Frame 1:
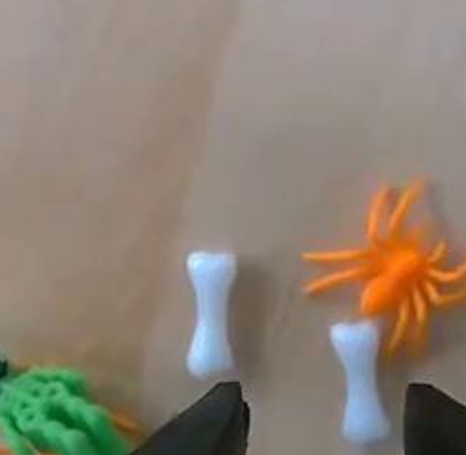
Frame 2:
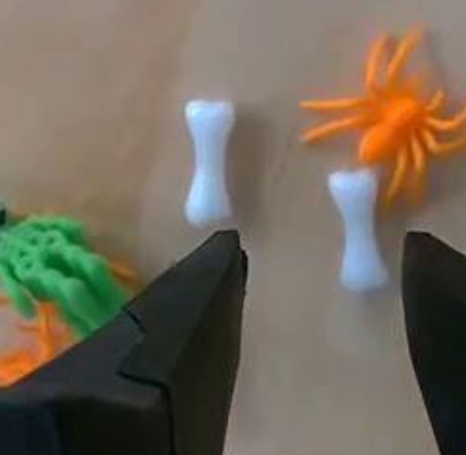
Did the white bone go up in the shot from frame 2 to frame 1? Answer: no
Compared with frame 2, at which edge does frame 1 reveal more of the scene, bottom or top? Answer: top
